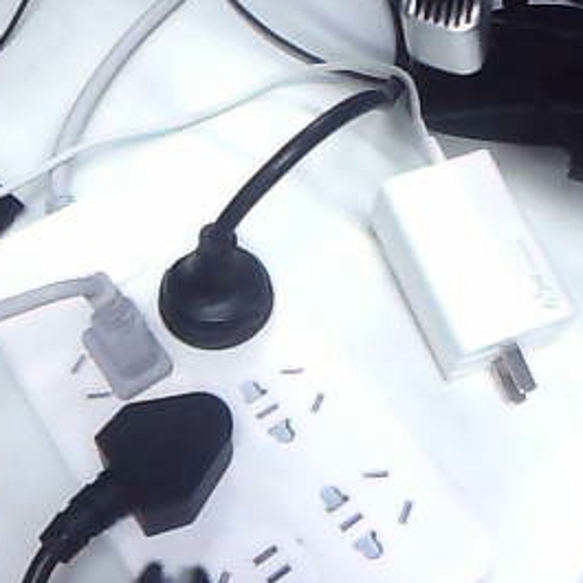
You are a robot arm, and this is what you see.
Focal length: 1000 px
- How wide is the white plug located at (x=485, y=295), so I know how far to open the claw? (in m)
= 0.05
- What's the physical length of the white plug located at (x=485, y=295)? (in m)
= 0.08
